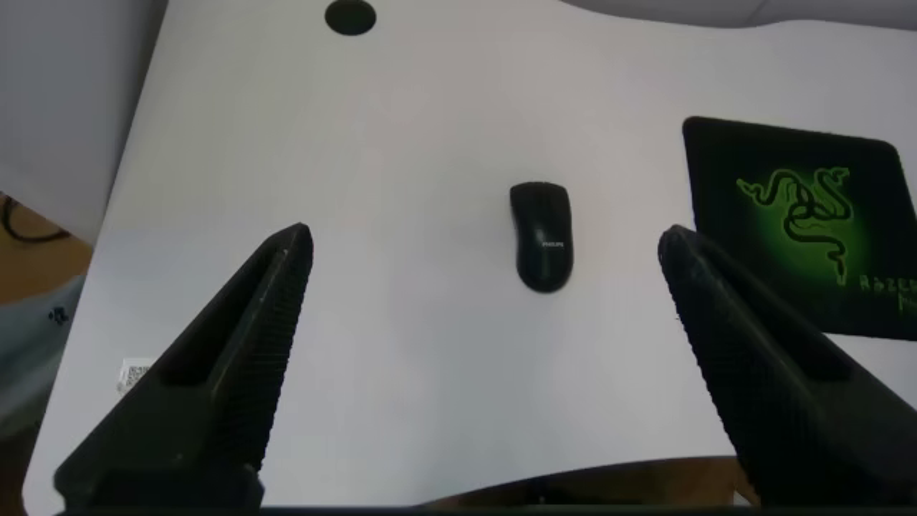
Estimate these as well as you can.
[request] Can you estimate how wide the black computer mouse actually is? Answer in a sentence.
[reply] To grasp the black computer mouse, the gripper must open about 4.9 cm.
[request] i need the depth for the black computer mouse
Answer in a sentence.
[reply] The depth of the black computer mouse is 43.9 cm.
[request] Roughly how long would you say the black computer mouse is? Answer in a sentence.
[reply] At full length, the black computer mouse measures close to 10.9 cm.
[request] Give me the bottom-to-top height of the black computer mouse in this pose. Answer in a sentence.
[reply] As it sits, the black computer mouse is 3.6 cm tall.
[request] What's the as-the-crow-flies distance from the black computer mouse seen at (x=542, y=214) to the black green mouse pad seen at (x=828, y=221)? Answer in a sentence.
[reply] Taking depth into account, the black computer mouse seen at (x=542, y=214) and the black green mouse pad seen at (x=828, y=221) are 34.7 cm apart.
